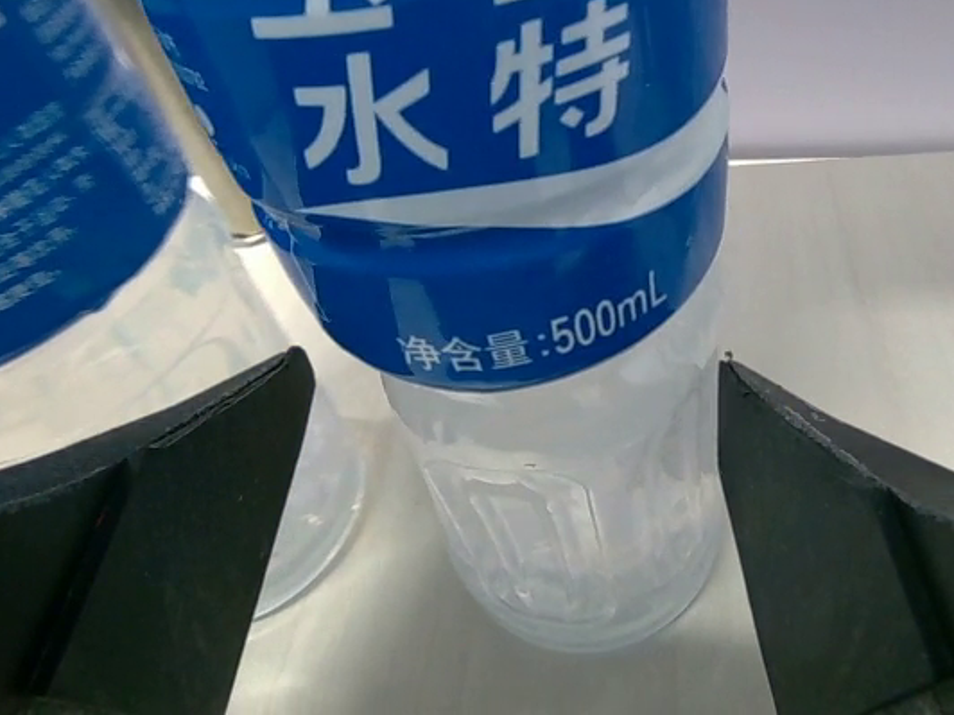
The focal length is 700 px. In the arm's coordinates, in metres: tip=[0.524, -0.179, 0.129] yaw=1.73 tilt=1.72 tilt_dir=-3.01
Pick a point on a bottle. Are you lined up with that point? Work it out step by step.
Bottle: pixel (113, 303)
Where the gripper would land, going straight down: (537, 488)
Offset right in the image: about -0.061 m
Offset up in the image: about -0.014 m, ignoring height (the point only appears above the landing spot because of the viewpoint)
Image right, in the arm's axes = (cos(yaw), sin(yaw)) = (cos(1.73), sin(1.73)) = (-0.159, 0.987)
Image up, in the arm's axes = (-sin(yaw), cos(yaw)) = (-0.987, -0.159)
Move = offset right * image right + offset up * image up = -0.061 * (-0.159, 0.987) + (-0.014) * (-0.987, -0.159) = (0.024, -0.058) m
Goal = tip + move = (0.524, -0.179) + (0.024, -0.058) = (0.548, -0.237) m
Length of the move = sqrt(0.024^2 + (-0.058)^2) = 0.063 m
Lined up (within 0.02 m)? 0.063 >= 0.02, so no
